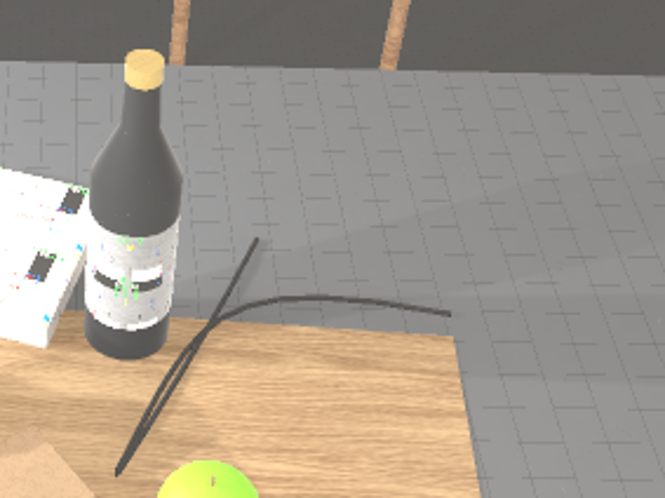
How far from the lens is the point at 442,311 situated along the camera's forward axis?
1.380m

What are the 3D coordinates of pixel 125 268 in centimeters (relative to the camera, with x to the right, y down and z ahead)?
(-17.0, 1.8, 120.7)

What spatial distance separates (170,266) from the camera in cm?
123.5

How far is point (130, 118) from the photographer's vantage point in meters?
1.128

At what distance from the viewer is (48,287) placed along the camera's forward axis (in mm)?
1297

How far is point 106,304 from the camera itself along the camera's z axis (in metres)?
1.241

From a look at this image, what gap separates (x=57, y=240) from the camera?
134.1cm

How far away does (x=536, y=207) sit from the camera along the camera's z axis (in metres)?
1.514

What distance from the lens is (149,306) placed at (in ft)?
4.087

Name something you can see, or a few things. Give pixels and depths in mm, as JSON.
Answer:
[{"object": "bottle", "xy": [132, 221], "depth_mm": 1171}]

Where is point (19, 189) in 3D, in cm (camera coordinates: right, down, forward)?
(-29.8, -5.6, 138.4)
